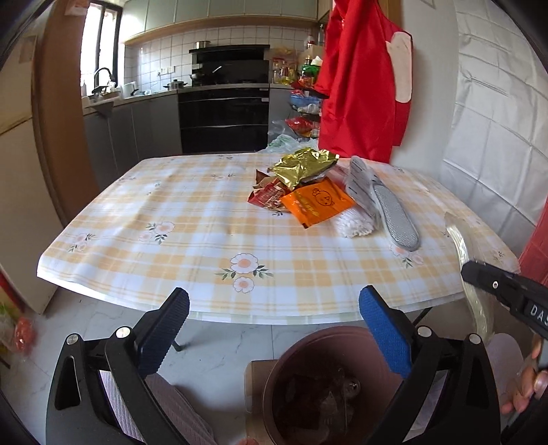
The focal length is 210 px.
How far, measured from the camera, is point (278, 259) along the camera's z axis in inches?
11.93

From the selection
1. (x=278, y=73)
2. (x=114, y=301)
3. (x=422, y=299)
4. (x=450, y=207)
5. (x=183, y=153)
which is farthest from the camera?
(x=183, y=153)

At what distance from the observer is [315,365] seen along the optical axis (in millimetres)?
373

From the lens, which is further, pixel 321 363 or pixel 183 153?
pixel 183 153

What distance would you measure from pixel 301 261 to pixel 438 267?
25.9 centimetres

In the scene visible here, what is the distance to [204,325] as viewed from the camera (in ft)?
2.27

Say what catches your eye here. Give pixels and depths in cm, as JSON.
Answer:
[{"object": "gold wrapper", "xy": [303, 164], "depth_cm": 37.2}, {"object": "grey slipper sole", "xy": [394, 219], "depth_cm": 34.1}, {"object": "checked table", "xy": [206, 240], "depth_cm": 32.8}, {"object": "red wrapper", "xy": [265, 197], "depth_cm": 36.6}, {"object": "orange packet", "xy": [317, 204], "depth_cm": 34.3}, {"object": "printed bag", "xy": [356, 181], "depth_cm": 36.8}]

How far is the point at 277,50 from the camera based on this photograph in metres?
1.77

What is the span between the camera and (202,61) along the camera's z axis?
5.722ft

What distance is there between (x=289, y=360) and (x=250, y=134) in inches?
80.06

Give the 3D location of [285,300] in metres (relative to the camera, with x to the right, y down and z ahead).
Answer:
(0.015, 0.089, 0.246)

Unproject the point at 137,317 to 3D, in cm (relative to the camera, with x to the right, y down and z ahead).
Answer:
(-54.2, 36.0, 66.3)

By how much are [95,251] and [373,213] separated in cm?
50.8

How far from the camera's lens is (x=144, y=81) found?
71.98 inches

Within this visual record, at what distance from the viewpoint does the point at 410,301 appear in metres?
0.24

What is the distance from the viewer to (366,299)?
9.9 cm

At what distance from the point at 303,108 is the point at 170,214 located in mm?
1286

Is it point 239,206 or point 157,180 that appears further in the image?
point 157,180
